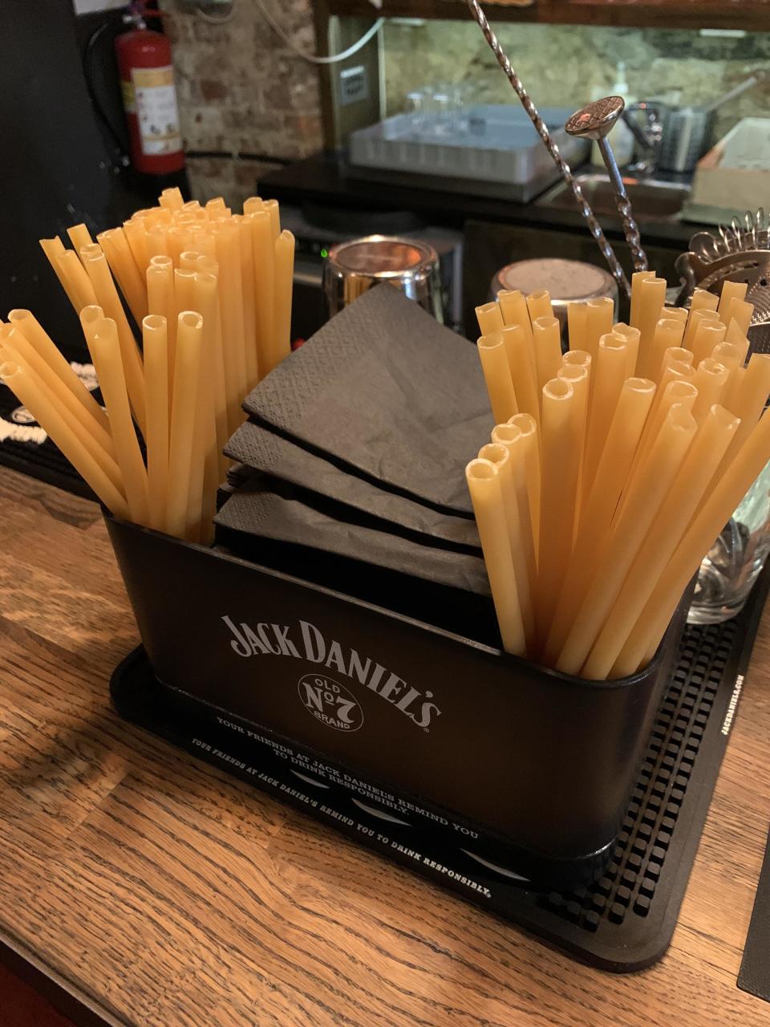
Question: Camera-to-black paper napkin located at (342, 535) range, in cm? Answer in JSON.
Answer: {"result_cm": 51.9}

